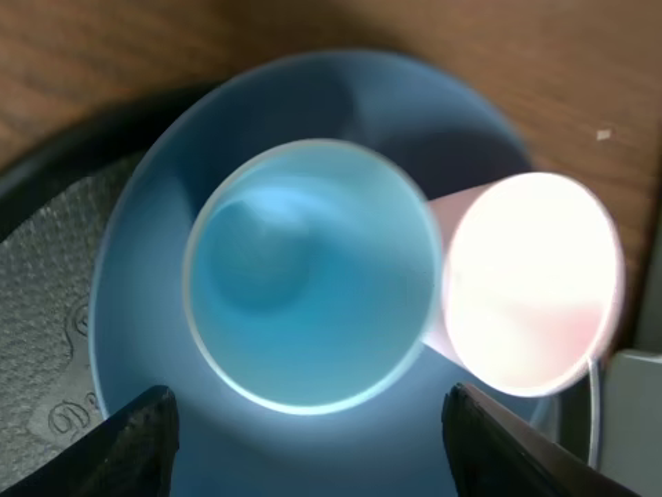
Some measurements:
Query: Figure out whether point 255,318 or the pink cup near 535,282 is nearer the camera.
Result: the pink cup near 535,282
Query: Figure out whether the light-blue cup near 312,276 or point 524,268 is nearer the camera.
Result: point 524,268
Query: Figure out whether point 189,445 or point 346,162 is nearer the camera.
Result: point 346,162
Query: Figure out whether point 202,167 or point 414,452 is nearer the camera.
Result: point 202,167
